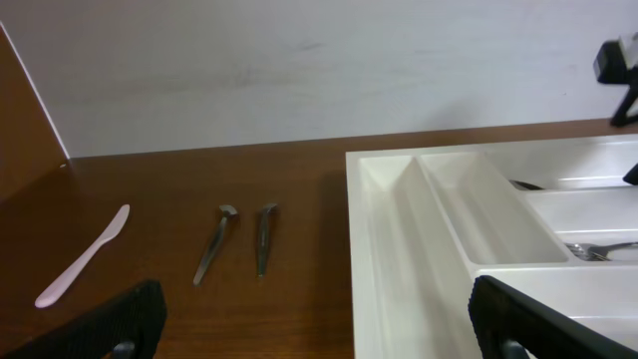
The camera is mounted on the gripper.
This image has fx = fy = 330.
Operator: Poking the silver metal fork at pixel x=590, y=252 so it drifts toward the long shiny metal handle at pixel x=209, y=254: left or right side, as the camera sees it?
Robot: Right.
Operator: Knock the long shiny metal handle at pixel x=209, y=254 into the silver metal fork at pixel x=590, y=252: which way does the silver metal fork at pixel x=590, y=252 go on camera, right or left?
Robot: Right.
